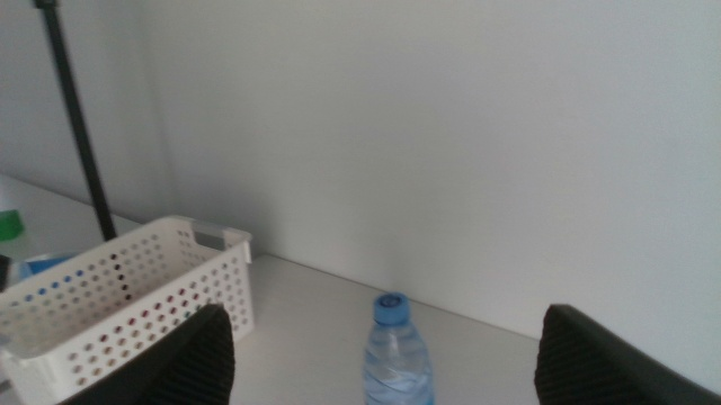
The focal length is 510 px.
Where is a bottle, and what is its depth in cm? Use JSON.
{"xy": [397, 367], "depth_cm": 43.0}
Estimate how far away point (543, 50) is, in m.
0.479
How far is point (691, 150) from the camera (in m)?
0.438
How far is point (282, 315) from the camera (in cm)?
73.6
